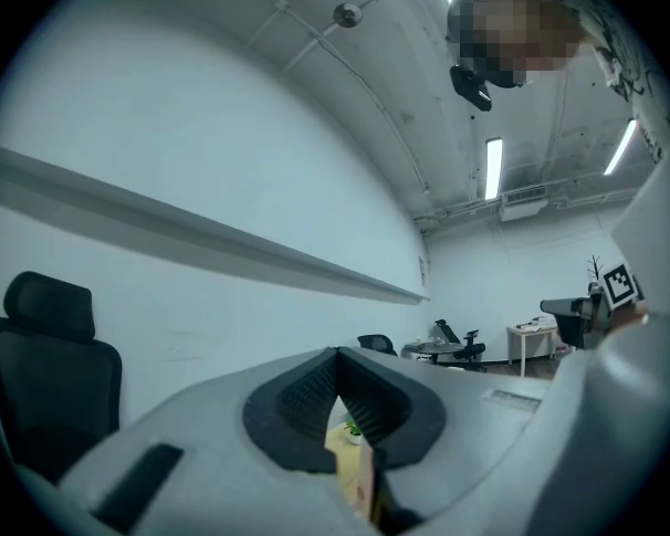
In this photo, does point (458, 261) lie less than 5 m from the point the shot was taken from? yes
What depth does the camera see point (418, 347) at? A rough figure will do. around 1.8 m
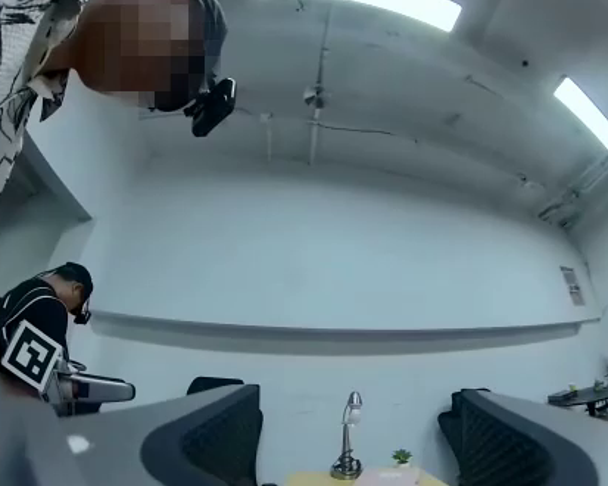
In this photo, does point (499, 190) lie less than 0.9 m from the point the shot was taken from? no
What depth does the camera see point (539, 174) at? A rough figure will do. around 1.8 m
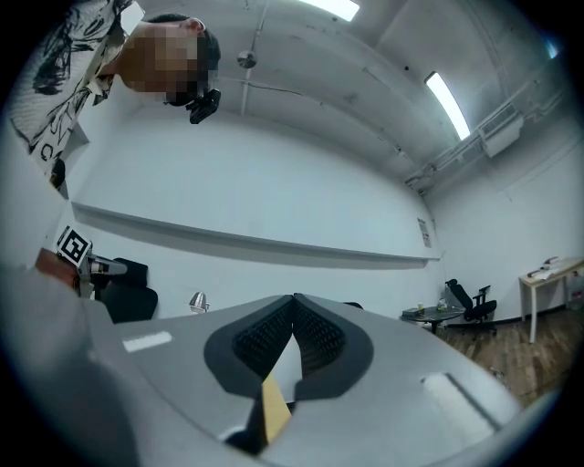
In this photo, does point (251, 188) lie less than 3 m from the point the shot was taken from? yes
What depth does the camera see point (167, 230) at? A rough figure will do. around 0.9 m
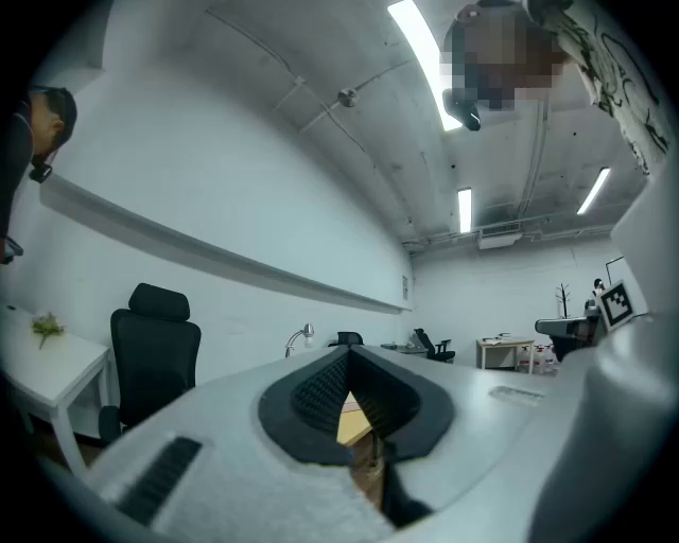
In this photo, does point (458, 181) lie less than 0.98 m from the point the shot was taken from? no
What depth does the camera see point (272, 173) at? A rough figure will do. around 1.2 m
